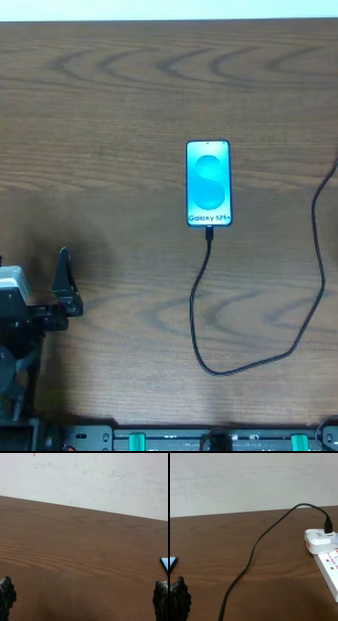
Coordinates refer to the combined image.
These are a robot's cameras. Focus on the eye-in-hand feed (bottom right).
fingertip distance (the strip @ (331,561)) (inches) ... 10.5
